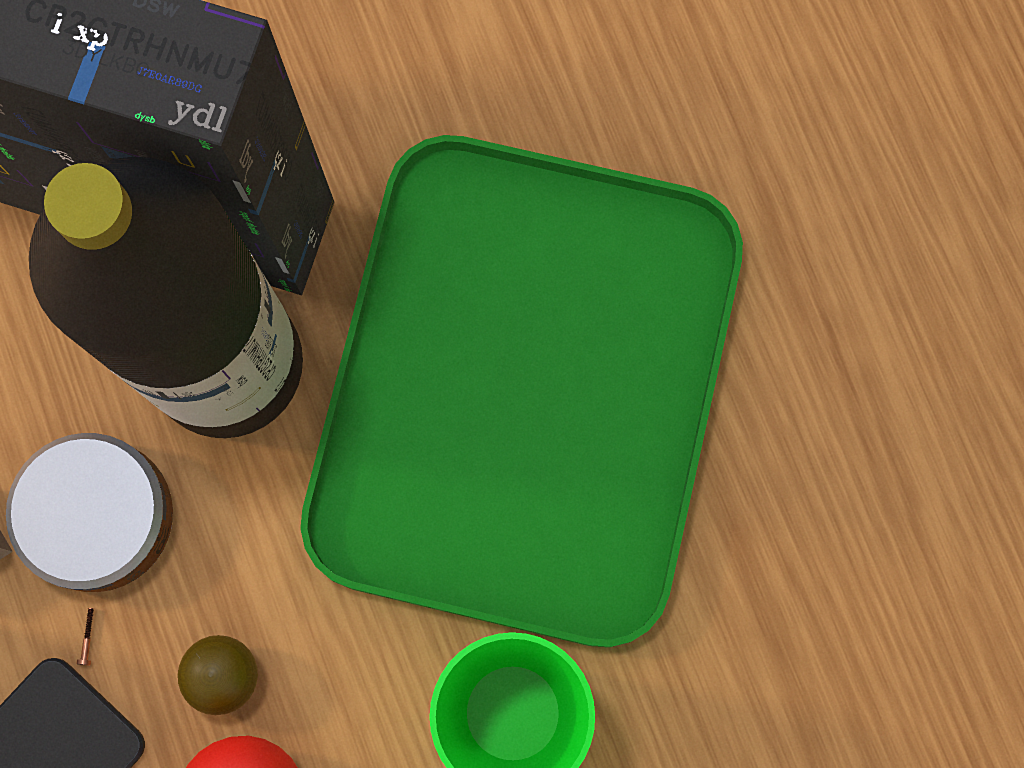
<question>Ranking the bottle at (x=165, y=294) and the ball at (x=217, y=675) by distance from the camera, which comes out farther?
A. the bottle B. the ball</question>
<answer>B. the ball</answer>
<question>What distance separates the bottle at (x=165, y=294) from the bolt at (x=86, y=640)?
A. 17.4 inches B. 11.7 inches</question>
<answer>B. 11.7 inches</answer>
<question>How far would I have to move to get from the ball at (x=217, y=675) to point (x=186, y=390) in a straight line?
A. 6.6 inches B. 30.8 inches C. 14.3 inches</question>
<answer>A. 6.6 inches</answer>
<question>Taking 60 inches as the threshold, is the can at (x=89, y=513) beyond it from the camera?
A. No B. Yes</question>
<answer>A. No</answer>
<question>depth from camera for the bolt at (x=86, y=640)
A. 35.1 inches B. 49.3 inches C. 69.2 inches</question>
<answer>A. 35.1 inches</answer>
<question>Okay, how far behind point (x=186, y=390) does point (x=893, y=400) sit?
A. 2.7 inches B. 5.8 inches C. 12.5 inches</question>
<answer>B. 5.8 inches</answer>
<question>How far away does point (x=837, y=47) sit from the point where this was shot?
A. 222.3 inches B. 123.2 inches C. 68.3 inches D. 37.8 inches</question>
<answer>D. 37.8 inches</answer>
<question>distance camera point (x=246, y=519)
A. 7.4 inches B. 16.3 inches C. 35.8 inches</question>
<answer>C. 35.8 inches</answer>
